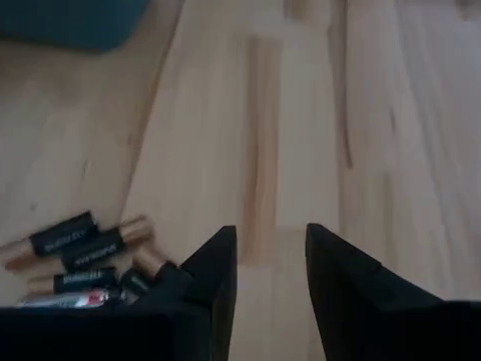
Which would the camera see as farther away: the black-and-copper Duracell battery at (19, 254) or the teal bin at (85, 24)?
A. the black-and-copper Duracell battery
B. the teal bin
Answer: B
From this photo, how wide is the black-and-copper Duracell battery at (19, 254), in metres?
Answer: 0.013 metres
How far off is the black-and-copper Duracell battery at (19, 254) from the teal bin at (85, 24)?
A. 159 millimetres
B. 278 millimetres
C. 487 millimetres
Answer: A
